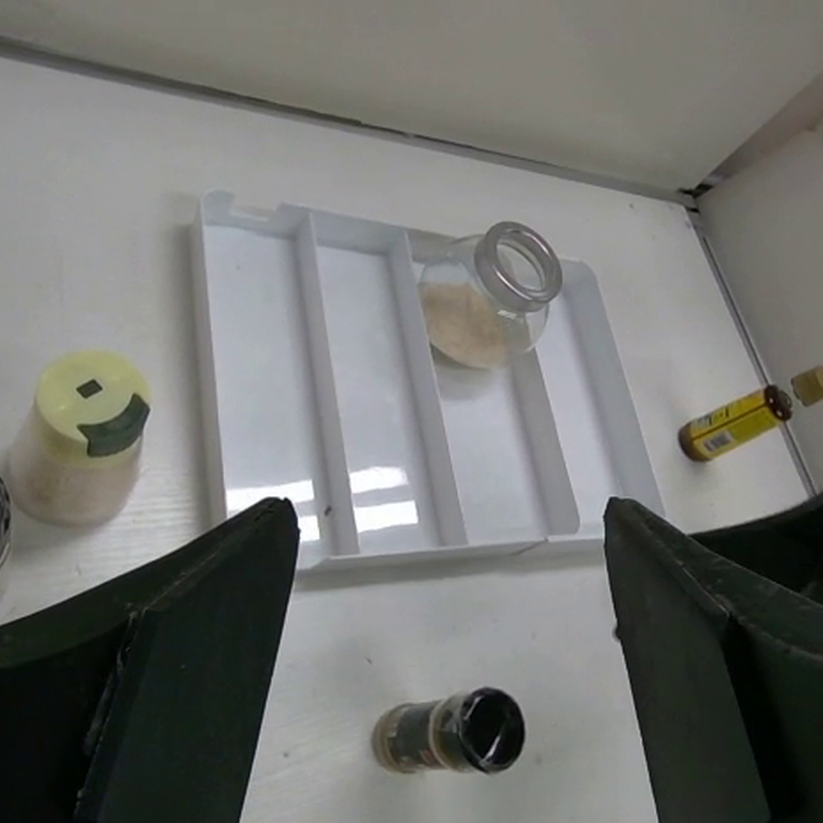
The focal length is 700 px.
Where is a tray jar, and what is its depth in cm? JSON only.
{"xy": [499, 293], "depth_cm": 49.4}
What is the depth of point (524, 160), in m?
0.749
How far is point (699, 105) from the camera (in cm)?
77.2
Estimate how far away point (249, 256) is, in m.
0.504
